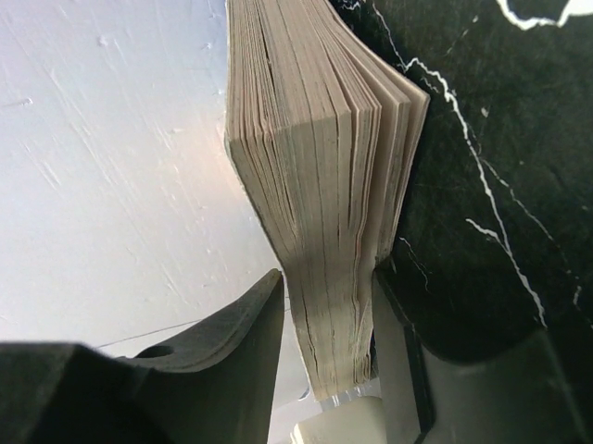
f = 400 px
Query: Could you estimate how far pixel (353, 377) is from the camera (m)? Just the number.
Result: 0.190
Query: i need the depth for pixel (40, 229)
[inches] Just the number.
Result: 10.3
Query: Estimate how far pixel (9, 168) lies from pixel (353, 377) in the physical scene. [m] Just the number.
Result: 0.209
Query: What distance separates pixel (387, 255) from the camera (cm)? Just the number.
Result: 12.9
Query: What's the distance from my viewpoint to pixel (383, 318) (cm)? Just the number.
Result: 12.0
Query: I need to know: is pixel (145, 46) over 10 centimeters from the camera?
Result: Yep
